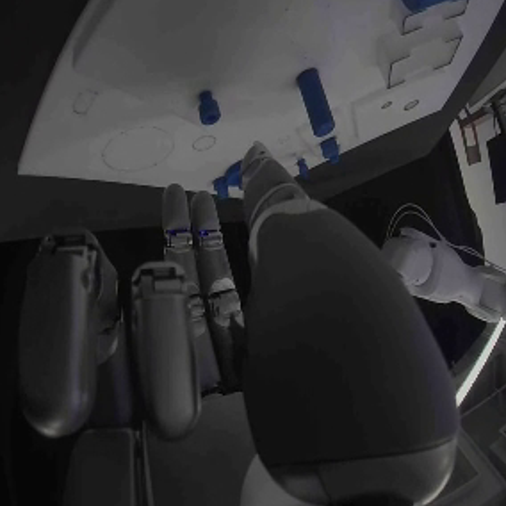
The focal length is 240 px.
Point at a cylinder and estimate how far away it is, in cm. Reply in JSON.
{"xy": [314, 95], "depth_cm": 14.7}
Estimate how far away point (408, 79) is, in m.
0.19
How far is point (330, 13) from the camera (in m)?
0.12
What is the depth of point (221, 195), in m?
0.31
